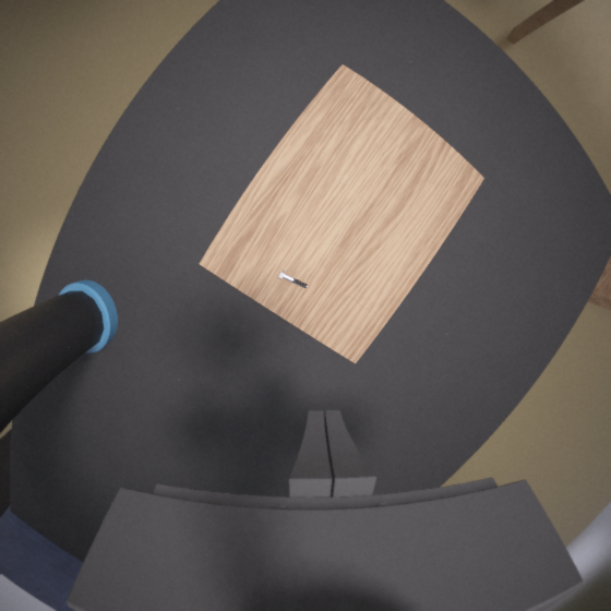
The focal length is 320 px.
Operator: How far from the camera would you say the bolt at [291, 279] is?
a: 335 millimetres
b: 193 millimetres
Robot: a
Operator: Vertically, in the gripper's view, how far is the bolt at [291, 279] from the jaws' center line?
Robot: up 16 millimetres
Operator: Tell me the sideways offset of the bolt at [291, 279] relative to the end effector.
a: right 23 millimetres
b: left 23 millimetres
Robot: b
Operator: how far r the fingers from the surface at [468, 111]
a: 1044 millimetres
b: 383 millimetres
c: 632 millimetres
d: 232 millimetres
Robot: b
